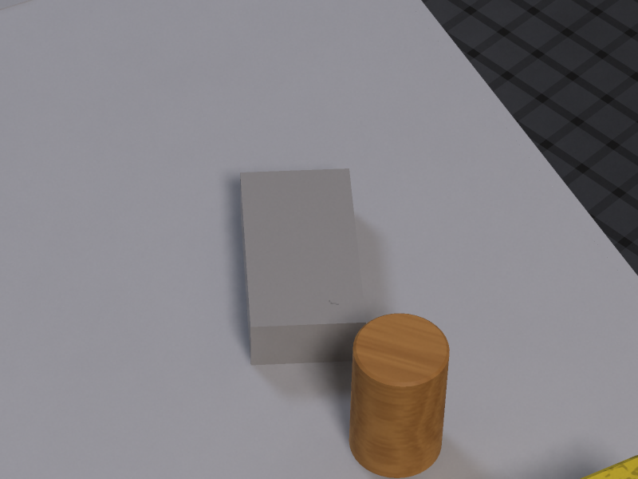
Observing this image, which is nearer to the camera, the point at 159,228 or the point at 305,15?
the point at 159,228

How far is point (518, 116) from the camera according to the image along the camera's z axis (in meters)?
2.421

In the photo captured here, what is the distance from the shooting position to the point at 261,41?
75.5cm

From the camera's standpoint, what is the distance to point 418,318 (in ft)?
2.068

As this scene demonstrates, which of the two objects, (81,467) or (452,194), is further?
(452,194)

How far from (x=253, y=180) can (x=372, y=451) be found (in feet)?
0.312

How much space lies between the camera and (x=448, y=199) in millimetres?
712

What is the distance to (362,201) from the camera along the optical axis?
71.0 cm

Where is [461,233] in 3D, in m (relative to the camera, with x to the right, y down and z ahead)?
(0.040, -0.002, 0.703)

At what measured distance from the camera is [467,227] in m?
0.704

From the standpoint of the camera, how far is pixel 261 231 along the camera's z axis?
68.1 centimetres

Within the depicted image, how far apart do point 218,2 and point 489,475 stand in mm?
195

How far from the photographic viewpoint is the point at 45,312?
2.230 ft

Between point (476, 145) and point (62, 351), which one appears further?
point (476, 145)

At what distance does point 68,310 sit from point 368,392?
10.0cm

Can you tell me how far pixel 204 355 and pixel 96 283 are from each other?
0.129 ft

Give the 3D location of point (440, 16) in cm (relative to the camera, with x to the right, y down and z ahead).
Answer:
(12.1, -22.3, 251.7)

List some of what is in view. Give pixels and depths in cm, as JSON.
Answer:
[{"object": "cylinder", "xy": [398, 394], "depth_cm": 61.8}]
